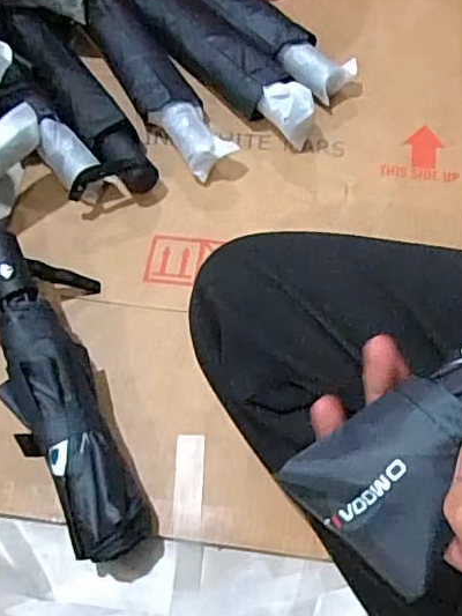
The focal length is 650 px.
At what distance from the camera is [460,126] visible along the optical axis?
0.646 meters

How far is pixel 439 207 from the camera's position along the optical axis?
612 millimetres

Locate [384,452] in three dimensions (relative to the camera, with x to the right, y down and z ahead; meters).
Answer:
(0.070, 0.064, 0.288)

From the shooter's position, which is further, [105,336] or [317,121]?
[317,121]

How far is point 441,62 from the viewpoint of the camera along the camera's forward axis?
68.3 cm

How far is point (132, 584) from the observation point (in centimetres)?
50.7

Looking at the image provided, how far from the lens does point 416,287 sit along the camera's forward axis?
43.6cm

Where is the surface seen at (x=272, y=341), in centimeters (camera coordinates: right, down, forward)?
(2.9, 2.1, 42.5)

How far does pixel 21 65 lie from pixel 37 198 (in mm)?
128

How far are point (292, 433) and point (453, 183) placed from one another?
0.338 meters

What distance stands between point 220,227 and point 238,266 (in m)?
0.183

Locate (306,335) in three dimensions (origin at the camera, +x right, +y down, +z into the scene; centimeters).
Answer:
(5.1, 1.7, 41.7)

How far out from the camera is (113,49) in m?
0.694

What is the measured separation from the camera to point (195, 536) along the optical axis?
512 millimetres

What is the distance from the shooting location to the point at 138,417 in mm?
553

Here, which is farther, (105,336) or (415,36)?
(415,36)

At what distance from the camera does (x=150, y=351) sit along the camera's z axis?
0.578m

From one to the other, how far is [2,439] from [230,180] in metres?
0.316

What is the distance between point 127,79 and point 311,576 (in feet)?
1.681

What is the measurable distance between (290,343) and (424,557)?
0.169m
